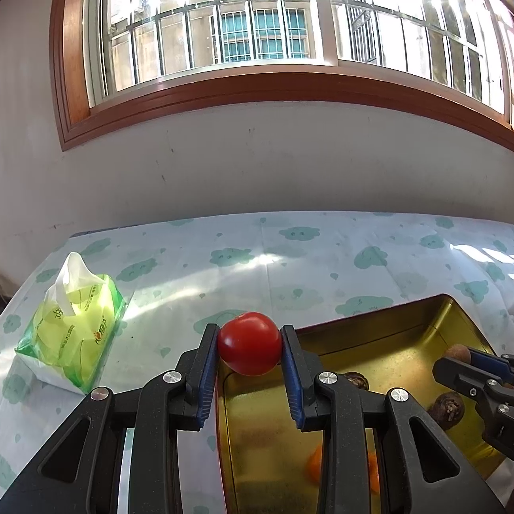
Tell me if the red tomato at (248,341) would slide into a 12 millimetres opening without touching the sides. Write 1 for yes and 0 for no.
0

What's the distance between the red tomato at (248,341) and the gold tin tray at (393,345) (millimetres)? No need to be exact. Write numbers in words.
one hundred eighty-seven millimetres

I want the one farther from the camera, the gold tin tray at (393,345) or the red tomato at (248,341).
the gold tin tray

